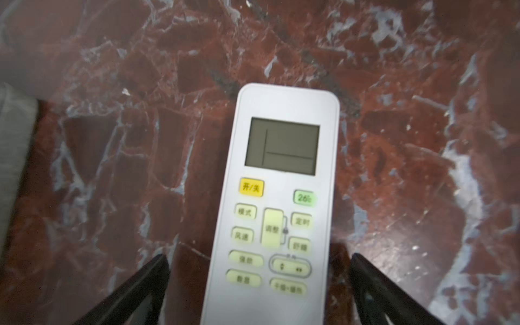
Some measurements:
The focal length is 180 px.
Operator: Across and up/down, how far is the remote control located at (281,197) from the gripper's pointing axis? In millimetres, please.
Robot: right 12 mm / up 31 mm
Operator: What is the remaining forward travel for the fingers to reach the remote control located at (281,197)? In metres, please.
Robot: ~0.014 m
